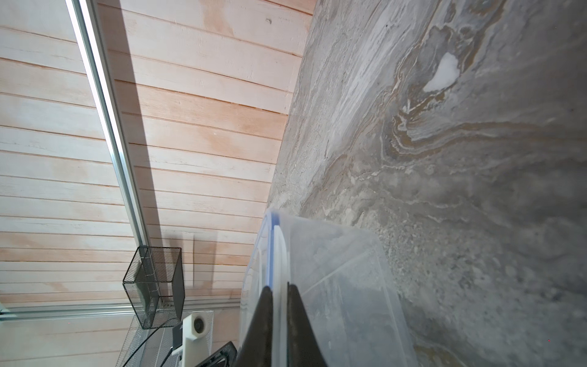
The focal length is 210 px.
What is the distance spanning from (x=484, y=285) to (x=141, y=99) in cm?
59.4

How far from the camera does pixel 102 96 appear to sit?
40.6cm

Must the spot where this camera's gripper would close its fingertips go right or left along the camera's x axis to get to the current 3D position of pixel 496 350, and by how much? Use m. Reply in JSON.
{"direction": "right", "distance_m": 0.097}

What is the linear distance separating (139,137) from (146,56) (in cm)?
18.7

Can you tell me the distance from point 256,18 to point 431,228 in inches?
17.08

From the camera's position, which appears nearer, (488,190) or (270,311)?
(270,311)

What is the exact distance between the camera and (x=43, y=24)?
1.225 feet

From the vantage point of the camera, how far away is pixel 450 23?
124mm

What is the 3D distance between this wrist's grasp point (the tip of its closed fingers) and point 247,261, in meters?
0.82

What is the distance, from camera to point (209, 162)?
0.57 metres

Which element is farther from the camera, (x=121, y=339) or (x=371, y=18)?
(x=121, y=339)

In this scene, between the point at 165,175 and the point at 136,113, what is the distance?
0.17 meters

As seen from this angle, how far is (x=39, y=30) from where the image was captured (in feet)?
1.24

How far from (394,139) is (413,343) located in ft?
0.43

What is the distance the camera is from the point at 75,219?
64.1 centimetres

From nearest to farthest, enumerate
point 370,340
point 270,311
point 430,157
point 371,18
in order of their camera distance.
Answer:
point 270,311 < point 430,157 < point 370,340 < point 371,18

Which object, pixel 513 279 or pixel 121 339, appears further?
pixel 121 339

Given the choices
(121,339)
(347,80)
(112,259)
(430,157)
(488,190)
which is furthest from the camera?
(121,339)

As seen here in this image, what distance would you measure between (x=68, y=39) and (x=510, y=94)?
627mm

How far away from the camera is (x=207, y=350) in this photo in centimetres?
29.2

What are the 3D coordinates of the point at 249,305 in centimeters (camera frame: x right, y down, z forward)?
(-11.6, 41.7, 73.8)

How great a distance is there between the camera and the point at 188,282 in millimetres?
912

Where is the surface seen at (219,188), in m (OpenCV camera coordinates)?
(-0.189, 0.021, 0.628)

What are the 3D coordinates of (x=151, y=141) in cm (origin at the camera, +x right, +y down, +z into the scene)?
(-33.2, -9.3, 52.4)

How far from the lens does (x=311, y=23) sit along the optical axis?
1.195 feet

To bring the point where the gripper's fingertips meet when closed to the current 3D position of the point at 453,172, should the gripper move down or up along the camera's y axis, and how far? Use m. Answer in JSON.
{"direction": "up", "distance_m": 0.055}

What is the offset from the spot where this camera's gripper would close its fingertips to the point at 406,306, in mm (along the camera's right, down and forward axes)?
(84, 29, 44)
